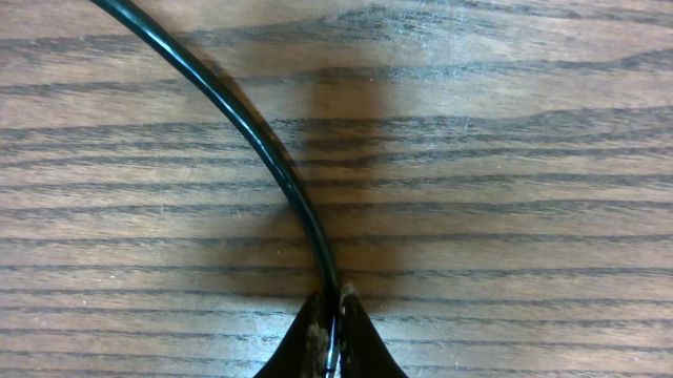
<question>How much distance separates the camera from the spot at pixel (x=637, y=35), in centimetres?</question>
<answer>8.0cm</answer>
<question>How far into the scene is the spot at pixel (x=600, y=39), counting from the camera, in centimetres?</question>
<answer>8.0cm</answer>
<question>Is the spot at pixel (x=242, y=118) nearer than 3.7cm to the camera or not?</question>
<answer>No</answer>
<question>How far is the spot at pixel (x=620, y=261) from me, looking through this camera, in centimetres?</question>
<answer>9.3cm</answer>
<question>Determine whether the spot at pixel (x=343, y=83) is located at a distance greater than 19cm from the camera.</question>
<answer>No</answer>
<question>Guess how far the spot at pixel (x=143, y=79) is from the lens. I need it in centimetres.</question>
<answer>8.3cm</answer>
